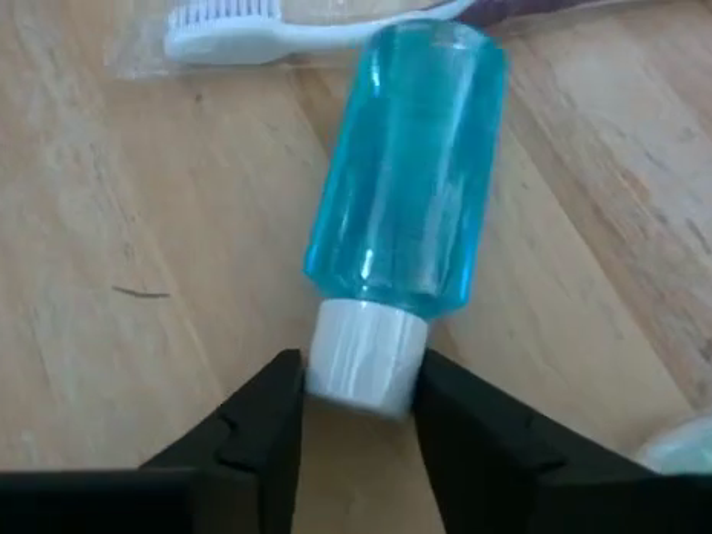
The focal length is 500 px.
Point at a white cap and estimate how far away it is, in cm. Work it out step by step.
Location: (369, 337)
Endpoints: (313, 341), (418, 369)
Size in pixels = √((418 - 313)² + (369 - 341)²) = 109 px
Physical size ≈ 2.0 cm
Distance from the camera = focal length × physical size / size in pixels = 500 × 2.0 / 109 = 9.2 cm
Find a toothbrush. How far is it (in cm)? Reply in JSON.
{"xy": [222, 31], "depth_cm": 12.7}
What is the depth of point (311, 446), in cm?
10.7
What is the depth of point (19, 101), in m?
0.130
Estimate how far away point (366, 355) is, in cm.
9.0
